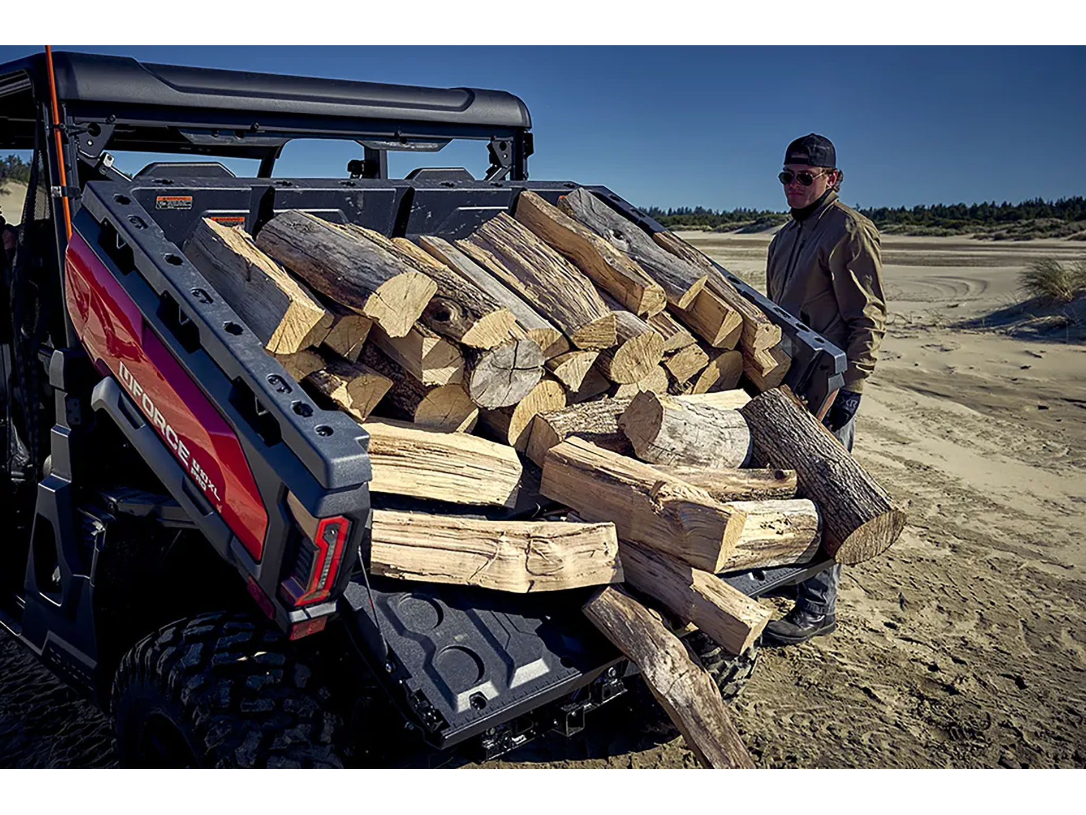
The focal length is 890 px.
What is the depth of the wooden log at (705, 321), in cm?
366.8
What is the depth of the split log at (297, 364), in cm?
279.7
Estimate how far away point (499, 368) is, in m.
2.953
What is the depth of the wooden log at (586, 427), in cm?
316.4
